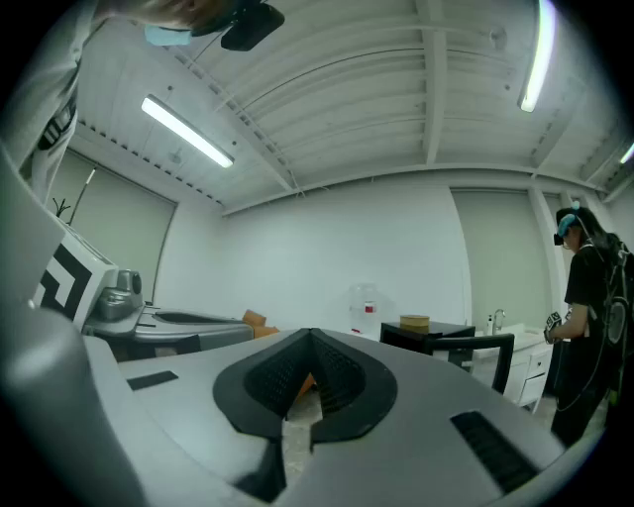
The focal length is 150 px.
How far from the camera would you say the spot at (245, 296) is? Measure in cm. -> 217 centimetres
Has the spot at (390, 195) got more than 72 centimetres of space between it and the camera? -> yes
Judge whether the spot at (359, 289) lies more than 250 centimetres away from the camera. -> no
